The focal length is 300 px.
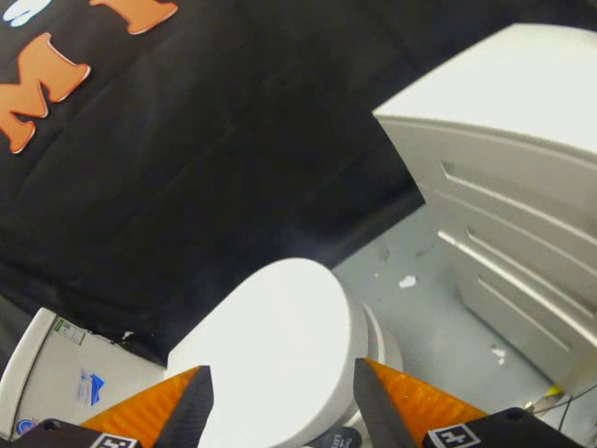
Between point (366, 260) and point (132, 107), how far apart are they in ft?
3.27

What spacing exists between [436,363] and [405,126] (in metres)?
0.61

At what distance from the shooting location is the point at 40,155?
684 millimetres

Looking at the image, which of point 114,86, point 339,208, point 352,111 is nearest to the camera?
point 114,86

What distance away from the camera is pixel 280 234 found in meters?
1.09

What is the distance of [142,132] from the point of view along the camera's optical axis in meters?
0.79

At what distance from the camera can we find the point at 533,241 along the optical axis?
0.23 meters

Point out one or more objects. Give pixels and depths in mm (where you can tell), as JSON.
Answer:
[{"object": "cabinet", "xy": [539, 275], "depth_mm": 250}, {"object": "closed toilet lid", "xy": [272, 358]}, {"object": "tank", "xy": [51, 372], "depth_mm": 343}]

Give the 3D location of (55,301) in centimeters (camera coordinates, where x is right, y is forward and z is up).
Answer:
(-105.6, 95.6, -35.9)

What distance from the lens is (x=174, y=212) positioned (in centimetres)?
93.6

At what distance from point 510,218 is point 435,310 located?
1.862ft

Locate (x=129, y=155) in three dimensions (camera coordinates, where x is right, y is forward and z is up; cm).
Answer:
(-51.6, 80.9, 25.4)

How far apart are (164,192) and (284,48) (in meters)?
0.66

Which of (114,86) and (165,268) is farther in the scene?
(165,268)

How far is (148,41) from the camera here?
0.68 m

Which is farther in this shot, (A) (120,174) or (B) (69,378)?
(A) (120,174)

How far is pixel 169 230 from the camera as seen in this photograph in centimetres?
96.2

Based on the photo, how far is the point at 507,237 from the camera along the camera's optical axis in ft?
0.89
